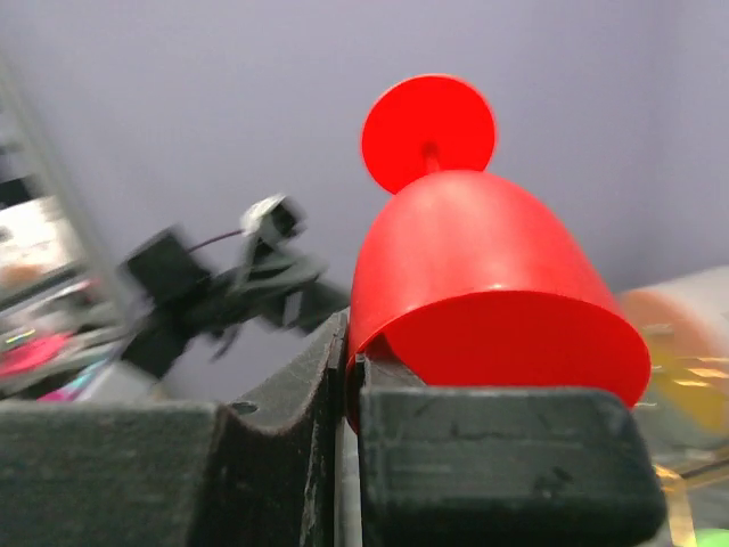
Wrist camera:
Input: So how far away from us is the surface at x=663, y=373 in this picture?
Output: 665 mm
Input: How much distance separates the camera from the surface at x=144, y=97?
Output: 669 mm
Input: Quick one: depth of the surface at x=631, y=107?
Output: 786 mm
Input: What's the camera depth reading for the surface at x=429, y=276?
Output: 111 mm
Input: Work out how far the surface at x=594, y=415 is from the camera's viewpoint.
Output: 34 mm
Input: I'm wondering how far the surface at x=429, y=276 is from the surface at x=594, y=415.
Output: 77 mm
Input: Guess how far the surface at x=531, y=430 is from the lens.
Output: 33 mm
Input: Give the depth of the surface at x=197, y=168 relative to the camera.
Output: 724 mm
